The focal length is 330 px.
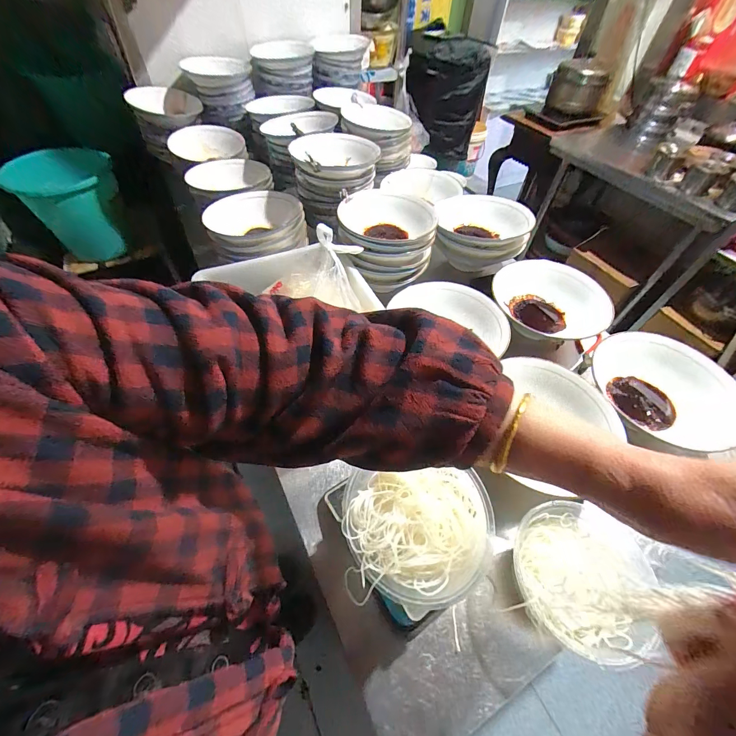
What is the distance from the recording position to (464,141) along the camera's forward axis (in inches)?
86.84

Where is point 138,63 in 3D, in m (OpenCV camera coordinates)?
(-0.778, -1.033, 1.129)

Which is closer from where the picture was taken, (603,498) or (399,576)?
(603,498)

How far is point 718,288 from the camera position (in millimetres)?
1234

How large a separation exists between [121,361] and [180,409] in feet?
0.13

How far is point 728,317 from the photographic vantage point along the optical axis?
4.054 ft

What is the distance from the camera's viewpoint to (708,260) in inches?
46.67

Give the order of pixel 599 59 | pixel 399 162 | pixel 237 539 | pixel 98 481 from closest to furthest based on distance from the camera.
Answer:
pixel 98 481, pixel 237 539, pixel 399 162, pixel 599 59

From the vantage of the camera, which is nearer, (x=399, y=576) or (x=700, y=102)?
(x=399, y=576)

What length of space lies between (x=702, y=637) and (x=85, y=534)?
1.102ft

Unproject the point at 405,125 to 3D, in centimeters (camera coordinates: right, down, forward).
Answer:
(11.1, -72.3, 99.2)

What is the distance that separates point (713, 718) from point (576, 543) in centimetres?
33.1

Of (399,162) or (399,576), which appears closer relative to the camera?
(399,576)

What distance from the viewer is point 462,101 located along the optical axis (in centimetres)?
193.4

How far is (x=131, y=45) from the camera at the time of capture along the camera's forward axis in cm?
109.7

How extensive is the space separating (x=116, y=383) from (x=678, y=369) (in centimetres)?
84.8

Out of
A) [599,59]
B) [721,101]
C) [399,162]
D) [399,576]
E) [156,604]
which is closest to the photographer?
[156,604]

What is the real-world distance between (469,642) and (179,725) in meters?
0.41

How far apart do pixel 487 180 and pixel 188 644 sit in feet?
8.63

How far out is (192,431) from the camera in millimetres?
200

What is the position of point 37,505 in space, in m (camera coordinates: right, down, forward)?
(-0.142, 0.059, 0.143)

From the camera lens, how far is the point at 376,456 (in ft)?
0.76

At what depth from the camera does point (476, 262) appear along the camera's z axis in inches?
33.72
